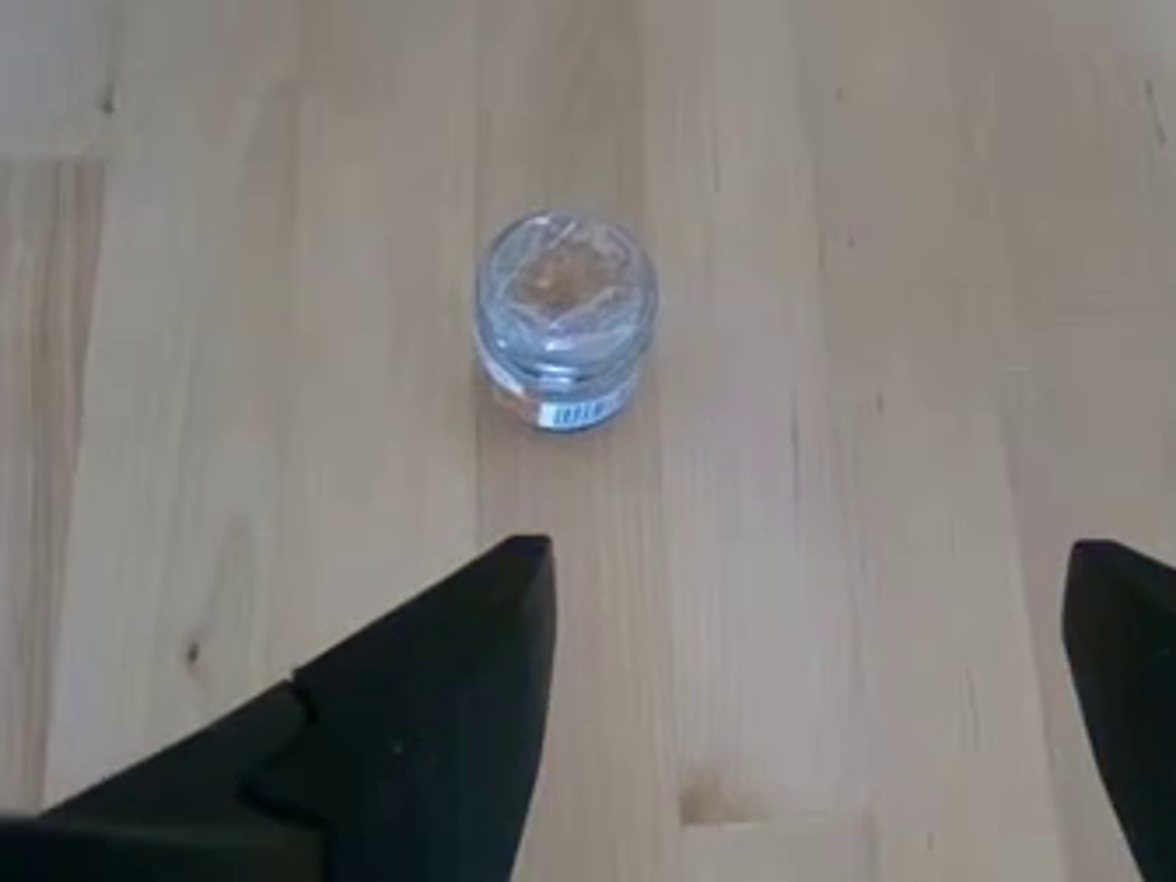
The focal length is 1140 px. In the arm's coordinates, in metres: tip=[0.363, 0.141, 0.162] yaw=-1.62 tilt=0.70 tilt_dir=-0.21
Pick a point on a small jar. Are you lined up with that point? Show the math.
Small jar: pixel (568, 281)
Going straight down, the gripper lands at: (658, 710)
Gap right in the image ~ -0.026 m
Gap up in the image ~ 0.085 m
Image right, in the arm's axes = (cos(yaw), sin(yaw)) = (cos(-1.62), sin(-1.62)) = (-0.049, -0.999)
Image up, in the arm's axes = (-sin(yaw), cos(yaw)) = (0.999, -0.049)
Move = gap right * image right + gap up * image up = -0.026 * (-0.049, -0.999) + 0.085 * (0.999, -0.049) = (0.086, 0.022) m
New position = tip + move = (0.363, 0.141) + (0.086, 0.022) = (0.449, 0.163) m
Distance to move = sqrt(0.086**2 + 0.022**2) = 0.089 m
Lined up (within 0.02 m)? 0.089 >= 0.02, so no
